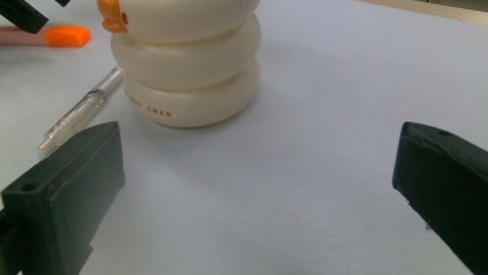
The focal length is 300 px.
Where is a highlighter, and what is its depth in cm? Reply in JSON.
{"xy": [56, 36], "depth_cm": 31.5}
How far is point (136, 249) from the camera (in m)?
0.14
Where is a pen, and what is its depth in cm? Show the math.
Pixel: (77, 118)
Edge pixels: (72, 106), (88, 122)
Size in pixels = sqrt((88 - 72)^2 + (122 - 106)^2) = 23 px
Physical size: about 1.6 cm
Distance = focal length * physical size / size in pixels = 300 * 1.6 / 23 = 20.9 cm
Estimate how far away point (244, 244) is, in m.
0.14
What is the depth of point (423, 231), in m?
0.14
